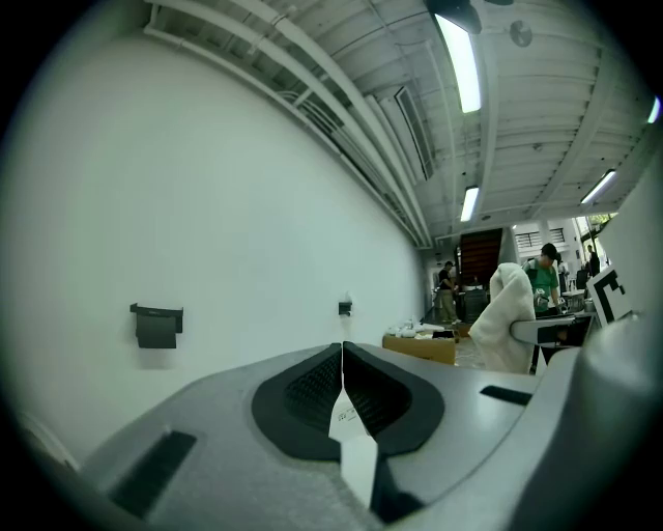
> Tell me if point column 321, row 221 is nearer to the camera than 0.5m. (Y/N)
N.
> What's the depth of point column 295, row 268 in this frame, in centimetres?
90.9cm.
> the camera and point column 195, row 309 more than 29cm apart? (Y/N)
Y.
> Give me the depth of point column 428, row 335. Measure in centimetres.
164.1cm.
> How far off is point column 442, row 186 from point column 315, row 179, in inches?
90.7in.
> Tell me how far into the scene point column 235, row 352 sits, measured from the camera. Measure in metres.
0.569m.
